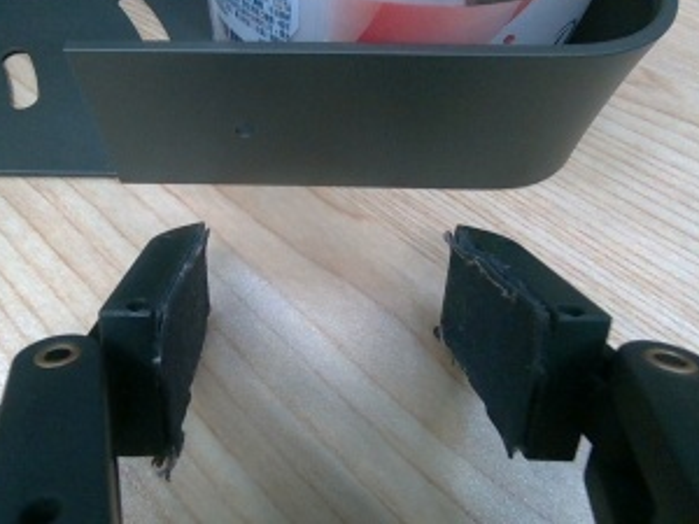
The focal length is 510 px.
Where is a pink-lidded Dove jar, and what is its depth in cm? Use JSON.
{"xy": [436, 5], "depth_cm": 8.8}
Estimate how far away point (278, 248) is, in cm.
11.8
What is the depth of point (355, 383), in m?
0.10
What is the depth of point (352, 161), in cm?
11.8
